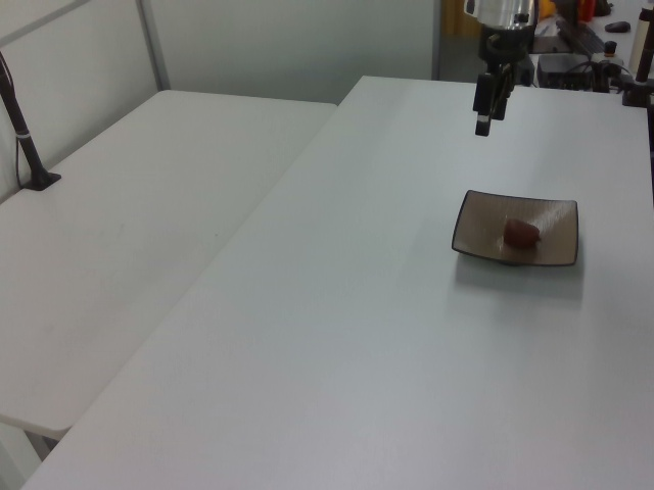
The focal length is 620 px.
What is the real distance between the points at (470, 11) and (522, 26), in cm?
10.6
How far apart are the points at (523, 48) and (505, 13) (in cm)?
7.0
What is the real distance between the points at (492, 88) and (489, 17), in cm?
10.4
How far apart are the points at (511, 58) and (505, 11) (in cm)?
7.3
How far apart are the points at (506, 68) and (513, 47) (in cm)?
5.4
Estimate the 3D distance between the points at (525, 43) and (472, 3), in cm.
10.8
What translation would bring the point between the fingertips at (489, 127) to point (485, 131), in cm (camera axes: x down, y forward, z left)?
1.6, -4.9, 2.0
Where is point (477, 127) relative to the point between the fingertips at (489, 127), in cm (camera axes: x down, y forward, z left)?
0.9, -4.8, 3.3
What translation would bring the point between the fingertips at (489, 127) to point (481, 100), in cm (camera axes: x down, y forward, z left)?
-3.1, -6.0, 2.9
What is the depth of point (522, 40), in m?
0.960
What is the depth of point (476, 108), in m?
0.982
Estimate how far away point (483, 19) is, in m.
0.955
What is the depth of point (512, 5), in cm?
92.1
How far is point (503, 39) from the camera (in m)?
0.953
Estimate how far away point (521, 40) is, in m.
0.959
